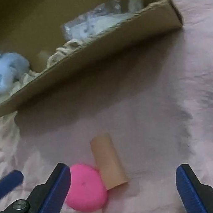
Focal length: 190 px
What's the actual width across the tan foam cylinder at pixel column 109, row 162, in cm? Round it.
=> The tan foam cylinder at pixel column 109, row 162 is roughly 2 cm across.
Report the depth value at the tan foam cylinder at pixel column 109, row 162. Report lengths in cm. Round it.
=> Seen from the camera, the tan foam cylinder at pixel column 109, row 162 lies at a depth of 16 cm.
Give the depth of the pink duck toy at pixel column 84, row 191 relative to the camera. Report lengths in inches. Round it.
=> From the viewpoint of this photo, the pink duck toy at pixel column 84, row 191 is 6 in away.
